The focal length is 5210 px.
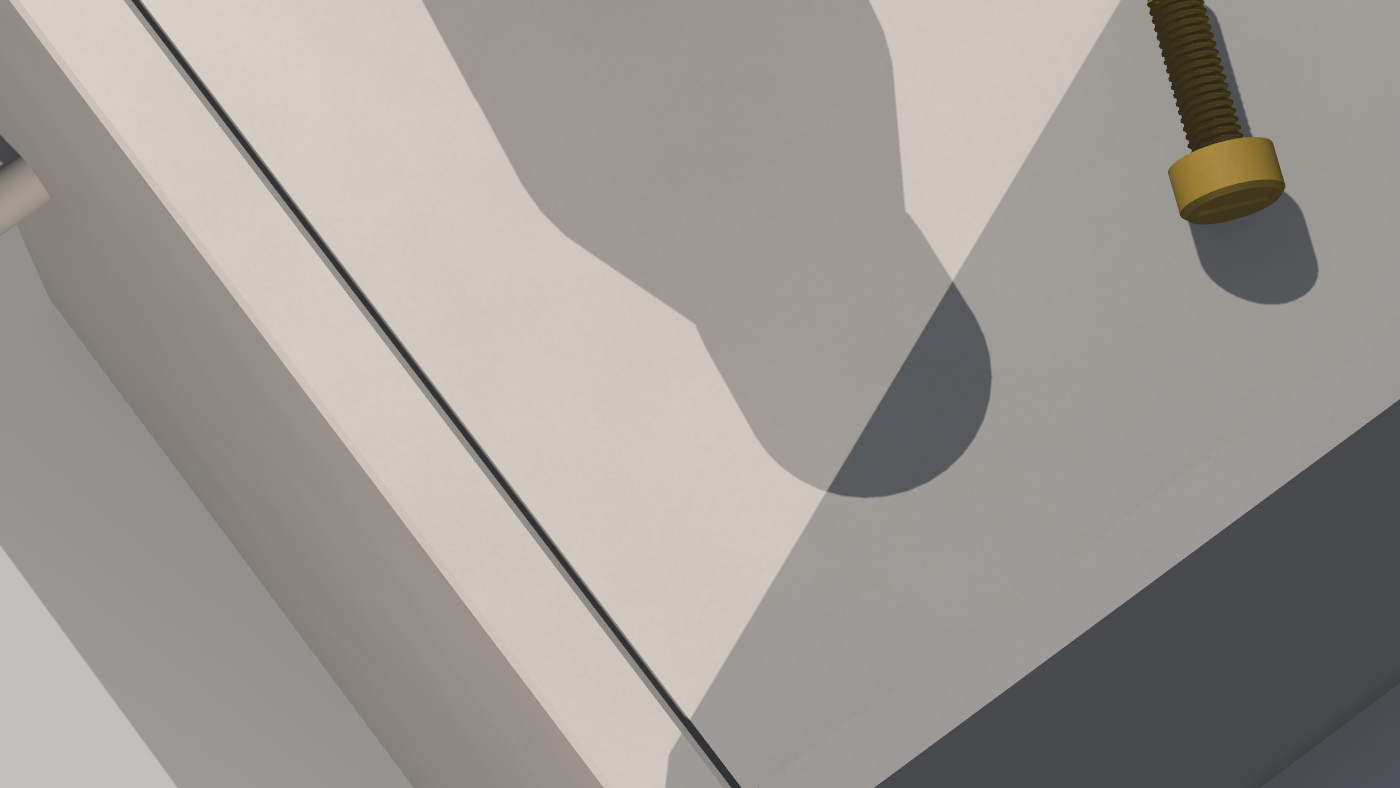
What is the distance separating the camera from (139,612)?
3.373 feet

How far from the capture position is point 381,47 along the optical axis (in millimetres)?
743

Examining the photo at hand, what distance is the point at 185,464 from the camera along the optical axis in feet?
3.297

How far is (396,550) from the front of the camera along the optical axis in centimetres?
75.8

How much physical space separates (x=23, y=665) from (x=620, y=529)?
0.327 metres

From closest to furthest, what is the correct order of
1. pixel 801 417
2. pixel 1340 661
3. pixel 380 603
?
pixel 801 417, pixel 380 603, pixel 1340 661

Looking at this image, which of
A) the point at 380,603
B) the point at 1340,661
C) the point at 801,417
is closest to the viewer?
the point at 801,417

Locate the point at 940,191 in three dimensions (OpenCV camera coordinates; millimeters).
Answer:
(34, -29, 737)

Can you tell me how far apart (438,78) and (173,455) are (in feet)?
0.947

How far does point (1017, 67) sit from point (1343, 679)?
0.813 ft

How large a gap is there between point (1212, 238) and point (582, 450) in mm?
94

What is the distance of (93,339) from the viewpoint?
1.010m

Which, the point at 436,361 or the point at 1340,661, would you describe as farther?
the point at 1340,661

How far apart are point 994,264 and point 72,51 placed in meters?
0.135

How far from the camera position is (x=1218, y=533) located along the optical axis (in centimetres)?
72.2

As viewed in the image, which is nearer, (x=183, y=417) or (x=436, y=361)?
(x=436, y=361)

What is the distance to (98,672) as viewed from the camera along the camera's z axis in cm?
102.5

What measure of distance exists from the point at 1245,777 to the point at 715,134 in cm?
28.8

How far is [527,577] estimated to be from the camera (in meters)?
0.722

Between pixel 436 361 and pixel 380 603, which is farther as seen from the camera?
pixel 380 603

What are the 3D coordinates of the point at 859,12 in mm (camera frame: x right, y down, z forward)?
(23, -54, 744)

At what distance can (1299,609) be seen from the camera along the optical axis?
84.0cm

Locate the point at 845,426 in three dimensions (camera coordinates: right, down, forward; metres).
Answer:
(0.020, 0.005, 0.727)
